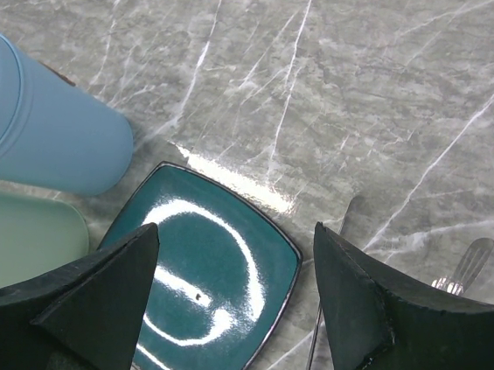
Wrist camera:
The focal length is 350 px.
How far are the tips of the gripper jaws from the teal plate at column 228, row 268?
172 mm, roughly.

